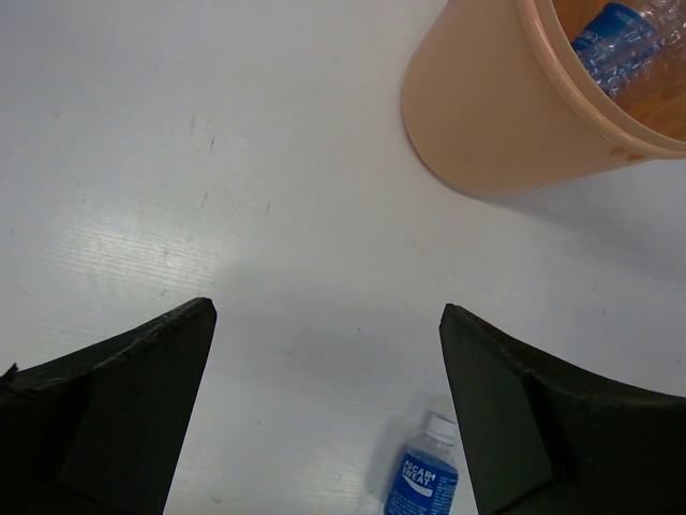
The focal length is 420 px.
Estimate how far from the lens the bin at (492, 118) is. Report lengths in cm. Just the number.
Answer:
33.9
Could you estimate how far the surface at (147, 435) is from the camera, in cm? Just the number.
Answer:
10.2
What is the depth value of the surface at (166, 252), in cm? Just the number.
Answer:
41.2
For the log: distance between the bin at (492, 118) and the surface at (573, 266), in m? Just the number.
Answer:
0.295
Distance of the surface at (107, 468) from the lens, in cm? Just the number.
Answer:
8.5
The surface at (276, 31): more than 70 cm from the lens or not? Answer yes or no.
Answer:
no
